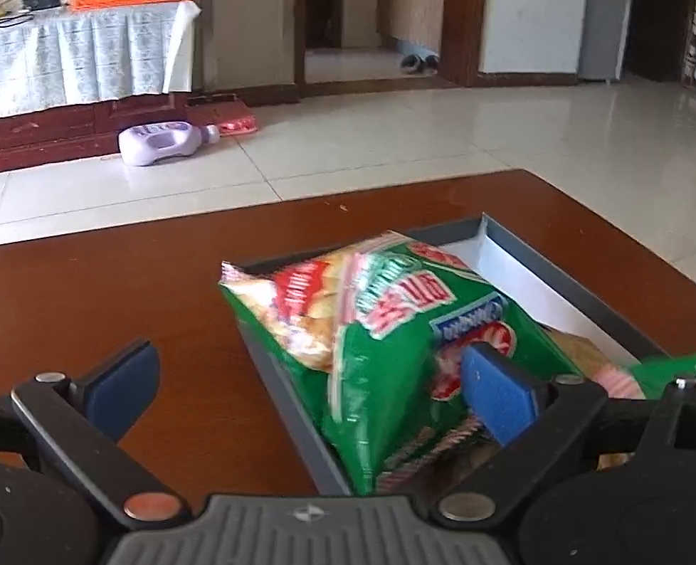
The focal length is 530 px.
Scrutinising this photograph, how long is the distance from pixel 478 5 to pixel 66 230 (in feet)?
7.106

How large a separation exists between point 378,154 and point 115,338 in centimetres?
155.6

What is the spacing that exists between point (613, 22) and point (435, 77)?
51.91 inches

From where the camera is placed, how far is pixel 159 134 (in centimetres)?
156.2

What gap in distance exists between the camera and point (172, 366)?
0.845ft

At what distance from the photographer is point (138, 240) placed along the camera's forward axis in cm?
35.3

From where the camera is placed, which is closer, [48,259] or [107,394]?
[107,394]

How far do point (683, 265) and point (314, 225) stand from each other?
125.8cm

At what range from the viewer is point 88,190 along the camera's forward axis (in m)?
1.426

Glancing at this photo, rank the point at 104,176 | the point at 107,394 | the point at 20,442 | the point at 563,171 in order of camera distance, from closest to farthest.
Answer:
1. the point at 20,442
2. the point at 107,394
3. the point at 104,176
4. the point at 563,171

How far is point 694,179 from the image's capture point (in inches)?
68.80

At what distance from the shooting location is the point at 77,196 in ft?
4.595

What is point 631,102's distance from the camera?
2.651m

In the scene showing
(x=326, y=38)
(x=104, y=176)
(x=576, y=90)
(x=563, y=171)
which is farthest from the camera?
(x=326, y=38)

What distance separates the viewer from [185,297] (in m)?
0.305

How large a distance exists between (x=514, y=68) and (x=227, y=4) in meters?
1.583

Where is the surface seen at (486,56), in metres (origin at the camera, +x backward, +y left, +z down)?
(-2.509, -0.734, -1.148)

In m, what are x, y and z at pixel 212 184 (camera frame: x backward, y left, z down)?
(-1.486, 0.392, -0.281)

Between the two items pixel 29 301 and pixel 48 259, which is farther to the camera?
pixel 48 259

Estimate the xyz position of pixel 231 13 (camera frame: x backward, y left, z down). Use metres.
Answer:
(-1.887, 0.456, -1.064)

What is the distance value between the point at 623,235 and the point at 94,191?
1442 millimetres

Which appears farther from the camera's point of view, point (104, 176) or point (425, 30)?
point (425, 30)

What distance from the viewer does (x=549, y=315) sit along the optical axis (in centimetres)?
25.6
